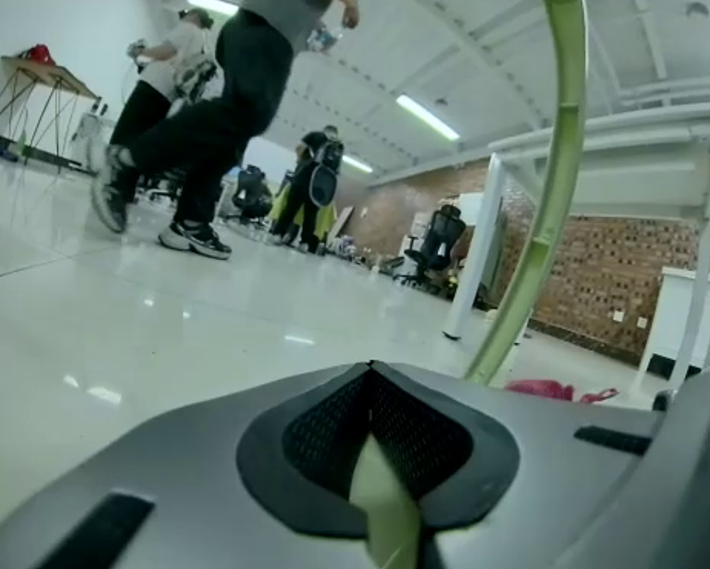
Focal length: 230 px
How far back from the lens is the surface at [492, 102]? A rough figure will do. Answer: 8 feet
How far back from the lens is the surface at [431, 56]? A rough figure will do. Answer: 7 feet
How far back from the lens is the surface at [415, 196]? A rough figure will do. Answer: 15 feet
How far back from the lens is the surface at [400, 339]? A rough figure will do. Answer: 2 feet
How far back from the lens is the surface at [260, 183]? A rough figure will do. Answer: 13 feet
